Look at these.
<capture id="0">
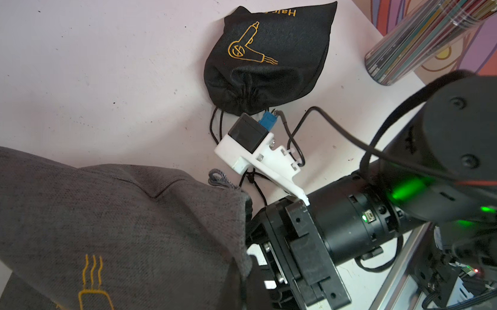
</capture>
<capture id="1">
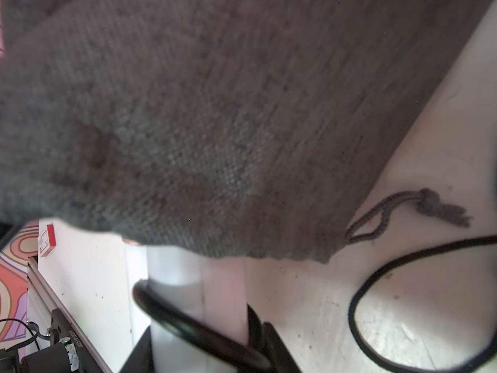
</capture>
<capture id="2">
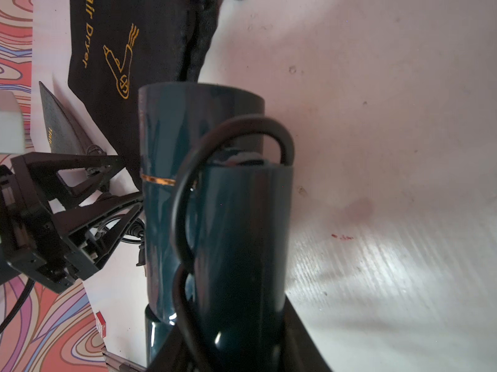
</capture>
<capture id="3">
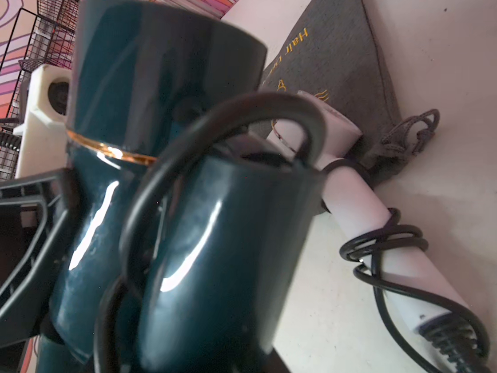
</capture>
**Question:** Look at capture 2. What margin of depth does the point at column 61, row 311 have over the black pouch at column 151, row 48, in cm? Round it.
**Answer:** 42

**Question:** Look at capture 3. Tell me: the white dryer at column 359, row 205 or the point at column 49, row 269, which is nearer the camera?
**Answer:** point at column 49, row 269

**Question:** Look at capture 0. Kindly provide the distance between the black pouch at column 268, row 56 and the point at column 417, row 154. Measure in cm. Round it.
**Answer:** 23

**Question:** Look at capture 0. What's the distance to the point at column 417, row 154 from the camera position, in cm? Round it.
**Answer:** 11

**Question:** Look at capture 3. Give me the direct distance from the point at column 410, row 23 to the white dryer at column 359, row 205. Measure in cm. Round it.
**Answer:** 17

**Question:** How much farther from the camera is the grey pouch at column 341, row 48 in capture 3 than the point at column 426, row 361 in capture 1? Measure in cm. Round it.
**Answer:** 22

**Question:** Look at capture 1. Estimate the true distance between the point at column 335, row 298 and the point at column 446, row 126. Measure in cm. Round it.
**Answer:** 9

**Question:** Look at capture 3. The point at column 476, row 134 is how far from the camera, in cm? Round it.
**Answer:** 24

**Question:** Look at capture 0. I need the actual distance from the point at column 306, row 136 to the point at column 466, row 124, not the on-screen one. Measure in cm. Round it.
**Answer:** 24

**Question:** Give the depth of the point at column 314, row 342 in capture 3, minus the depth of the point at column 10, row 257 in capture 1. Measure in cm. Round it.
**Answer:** -17

